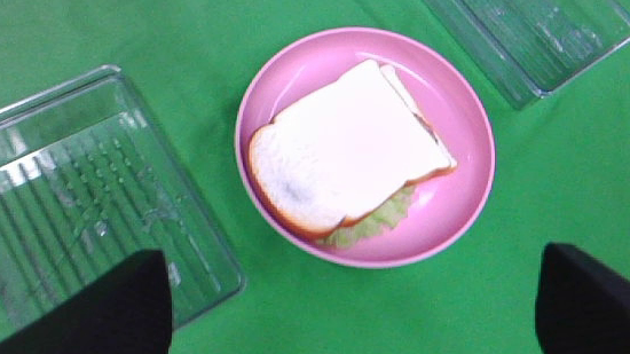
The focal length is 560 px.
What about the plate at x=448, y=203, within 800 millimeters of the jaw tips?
yes
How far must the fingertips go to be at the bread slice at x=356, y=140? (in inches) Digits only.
12.2
